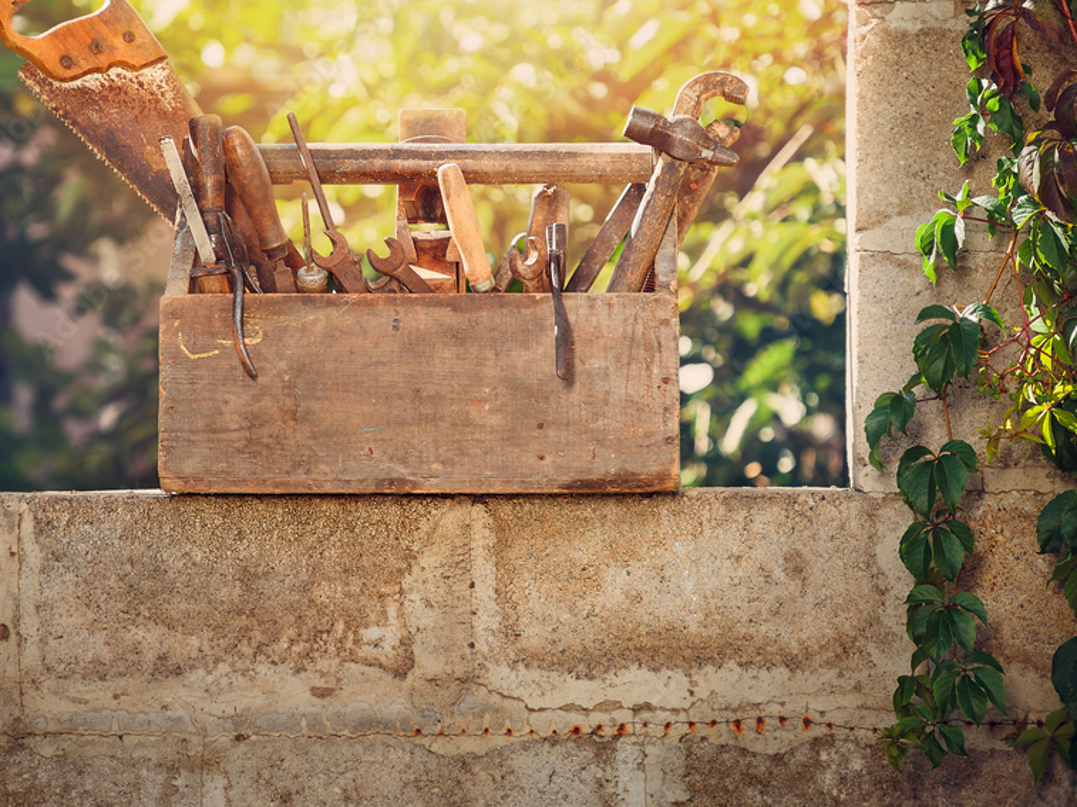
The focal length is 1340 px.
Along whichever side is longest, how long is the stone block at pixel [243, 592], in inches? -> 15.5in
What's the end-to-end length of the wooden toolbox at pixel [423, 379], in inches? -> 17.3in
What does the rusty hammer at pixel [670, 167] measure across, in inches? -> 4.0in
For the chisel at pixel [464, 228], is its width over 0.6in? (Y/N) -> Y
